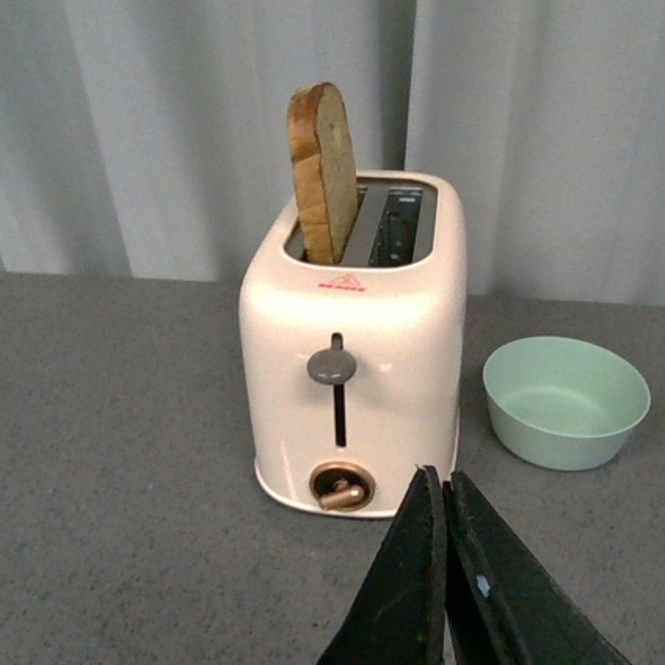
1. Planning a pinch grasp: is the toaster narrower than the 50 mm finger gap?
no
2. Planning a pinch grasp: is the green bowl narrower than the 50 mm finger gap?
no
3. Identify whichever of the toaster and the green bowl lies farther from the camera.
the green bowl
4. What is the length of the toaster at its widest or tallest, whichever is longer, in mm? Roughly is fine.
~179 mm
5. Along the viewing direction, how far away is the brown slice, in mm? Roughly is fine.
~347 mm
